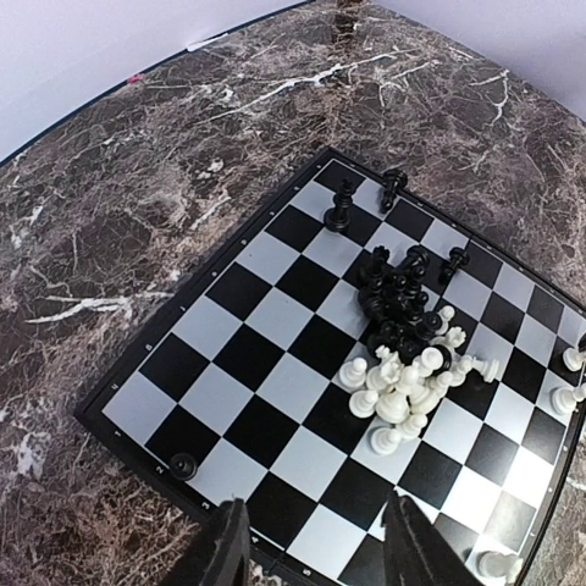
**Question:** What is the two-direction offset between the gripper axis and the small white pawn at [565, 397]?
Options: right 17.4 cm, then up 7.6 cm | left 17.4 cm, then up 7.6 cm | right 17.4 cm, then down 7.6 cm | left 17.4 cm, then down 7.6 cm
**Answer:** right 17.4 cm, then down 7.6 cm

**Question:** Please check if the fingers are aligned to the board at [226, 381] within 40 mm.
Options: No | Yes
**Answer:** No

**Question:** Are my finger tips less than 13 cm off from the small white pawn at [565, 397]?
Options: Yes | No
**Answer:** No

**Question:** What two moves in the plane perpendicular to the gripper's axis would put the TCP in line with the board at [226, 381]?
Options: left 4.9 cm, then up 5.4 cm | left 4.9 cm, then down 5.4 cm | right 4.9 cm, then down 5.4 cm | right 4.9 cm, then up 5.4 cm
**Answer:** left 4.9 cm, then down 5.4 cm

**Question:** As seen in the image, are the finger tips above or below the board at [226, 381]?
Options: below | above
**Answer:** below

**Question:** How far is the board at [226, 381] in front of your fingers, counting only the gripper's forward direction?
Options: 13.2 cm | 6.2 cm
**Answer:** 13.2 cm

